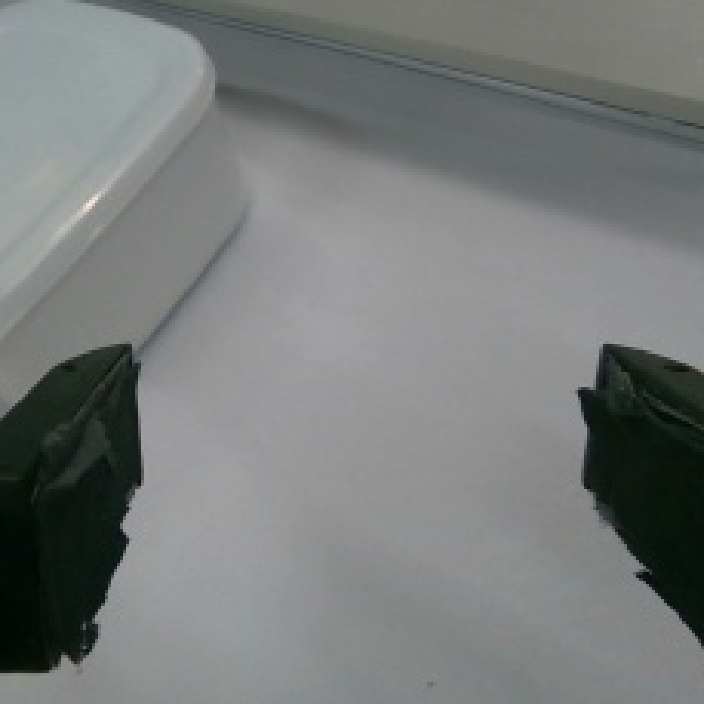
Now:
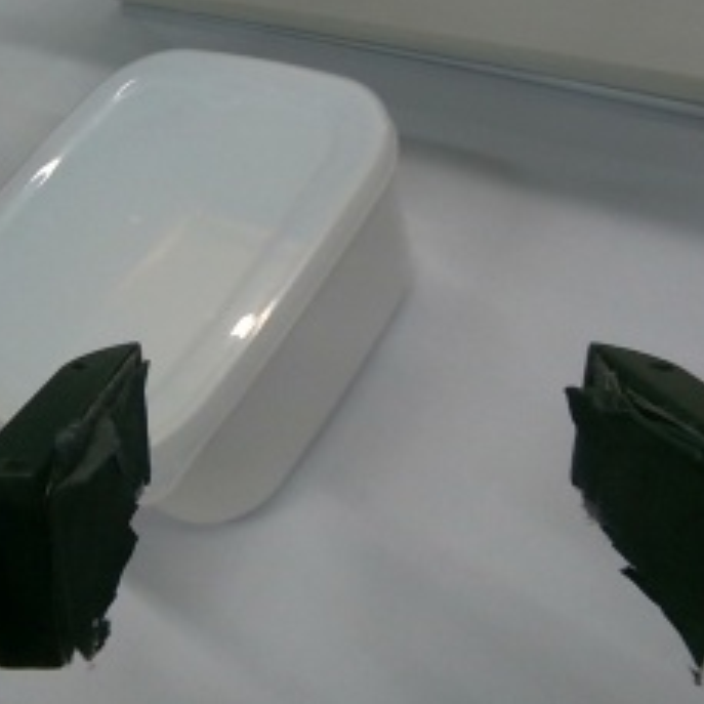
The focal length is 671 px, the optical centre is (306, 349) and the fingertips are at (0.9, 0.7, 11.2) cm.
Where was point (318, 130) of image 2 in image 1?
[145, 70]
